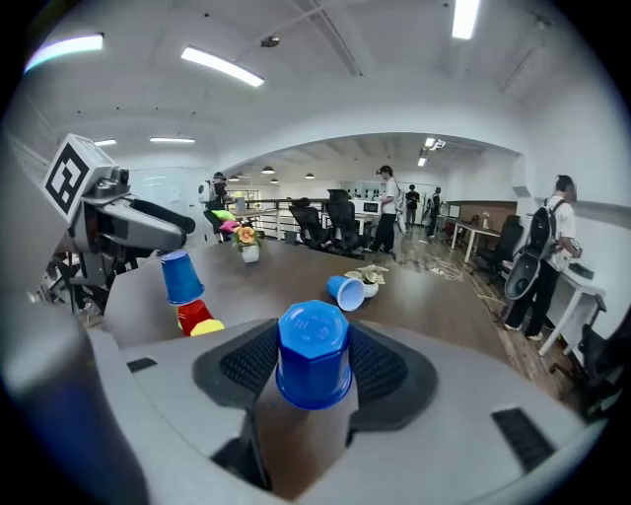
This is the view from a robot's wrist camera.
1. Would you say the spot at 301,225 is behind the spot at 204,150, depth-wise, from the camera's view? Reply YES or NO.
NO
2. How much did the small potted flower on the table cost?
Can't tell from the photo.
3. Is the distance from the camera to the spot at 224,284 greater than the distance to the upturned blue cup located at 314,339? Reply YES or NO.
YES
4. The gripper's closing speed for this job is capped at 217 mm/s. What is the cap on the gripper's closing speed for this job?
217 mm/s
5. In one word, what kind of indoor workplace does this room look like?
Office
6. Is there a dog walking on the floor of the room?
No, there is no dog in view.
